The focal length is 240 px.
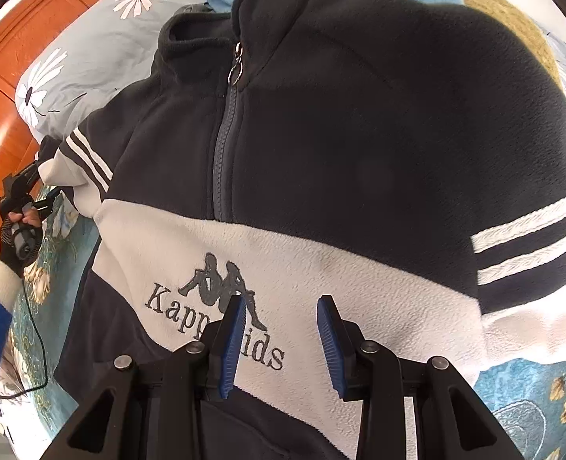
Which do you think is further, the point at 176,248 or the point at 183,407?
the point at 176,248

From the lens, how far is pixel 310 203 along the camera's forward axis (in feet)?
0.42

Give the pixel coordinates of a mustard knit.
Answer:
(518, 27)

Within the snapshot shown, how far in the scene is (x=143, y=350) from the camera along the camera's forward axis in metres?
0.18

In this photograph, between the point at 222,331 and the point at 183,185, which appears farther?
the point at 183,185

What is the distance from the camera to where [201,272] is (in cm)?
17.6

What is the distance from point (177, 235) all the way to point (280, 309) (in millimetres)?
101

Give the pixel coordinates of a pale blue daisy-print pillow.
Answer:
(95, 59)

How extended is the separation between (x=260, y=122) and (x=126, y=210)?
165mm

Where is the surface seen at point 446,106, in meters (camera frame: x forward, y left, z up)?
(0.069, -0.062, 0.048)

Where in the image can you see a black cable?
(45, 362)

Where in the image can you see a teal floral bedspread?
[536, 402]

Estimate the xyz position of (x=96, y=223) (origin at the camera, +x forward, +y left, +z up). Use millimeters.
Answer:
(225, 218, 10)

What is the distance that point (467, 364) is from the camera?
0.09 meters

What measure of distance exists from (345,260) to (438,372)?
0.08 meters

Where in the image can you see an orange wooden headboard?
(0, 106)

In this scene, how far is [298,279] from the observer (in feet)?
0.47

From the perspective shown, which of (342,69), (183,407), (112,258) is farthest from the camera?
(112,258)

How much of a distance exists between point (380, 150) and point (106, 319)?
0.947 feet

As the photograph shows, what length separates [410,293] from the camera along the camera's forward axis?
4.13 inches

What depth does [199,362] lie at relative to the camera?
0.07 m

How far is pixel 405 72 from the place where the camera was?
73 millimetres
